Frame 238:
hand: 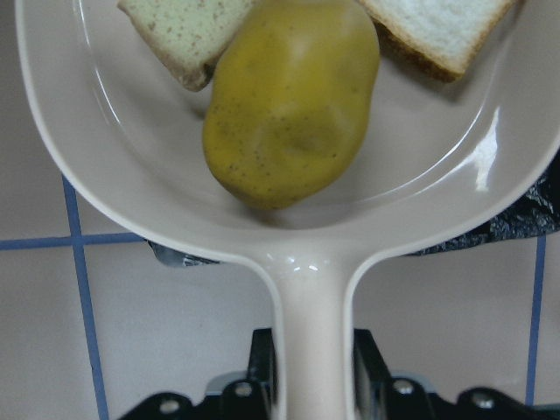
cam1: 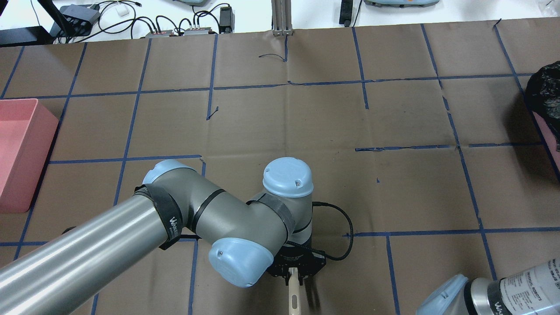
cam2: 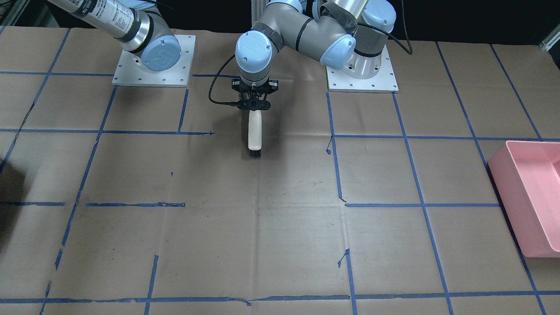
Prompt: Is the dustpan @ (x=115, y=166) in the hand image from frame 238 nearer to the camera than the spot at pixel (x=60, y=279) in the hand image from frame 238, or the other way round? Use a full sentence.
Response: The closer one is the dustpan @ (x=115, y=166) in the hand image from frame 238.

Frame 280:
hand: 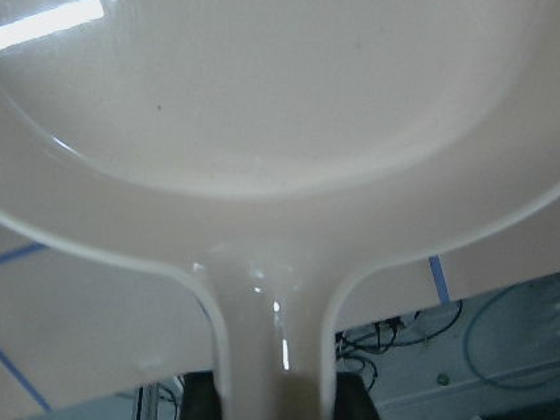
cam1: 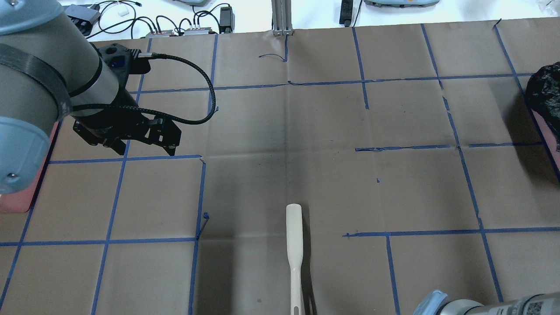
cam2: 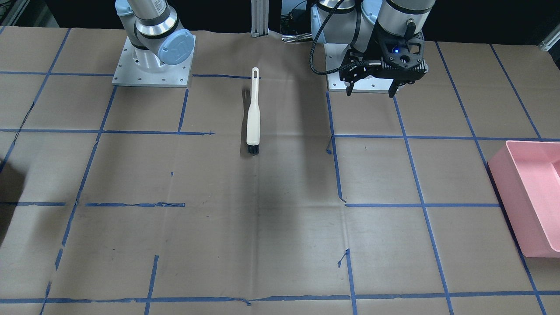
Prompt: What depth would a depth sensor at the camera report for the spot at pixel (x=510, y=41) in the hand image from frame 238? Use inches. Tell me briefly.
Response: I'd estimate 8.0 inches.

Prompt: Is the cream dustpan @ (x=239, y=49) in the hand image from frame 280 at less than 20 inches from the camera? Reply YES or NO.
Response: YES

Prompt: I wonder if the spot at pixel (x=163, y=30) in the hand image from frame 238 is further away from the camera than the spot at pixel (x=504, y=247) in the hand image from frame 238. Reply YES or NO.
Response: NO

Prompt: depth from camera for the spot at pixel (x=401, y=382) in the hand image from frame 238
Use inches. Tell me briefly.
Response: Around 4.5 inches.

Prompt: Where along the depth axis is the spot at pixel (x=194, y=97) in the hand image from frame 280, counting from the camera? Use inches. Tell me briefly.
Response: Depth: 8.2 inches.

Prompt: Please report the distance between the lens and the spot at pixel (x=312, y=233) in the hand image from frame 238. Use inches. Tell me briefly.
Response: It's 7.3 inches away.

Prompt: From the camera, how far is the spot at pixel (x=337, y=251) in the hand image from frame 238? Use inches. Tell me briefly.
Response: Looks like 6.5 inches.

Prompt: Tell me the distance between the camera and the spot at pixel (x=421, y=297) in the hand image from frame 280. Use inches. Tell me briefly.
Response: It's 26.0 inches away.

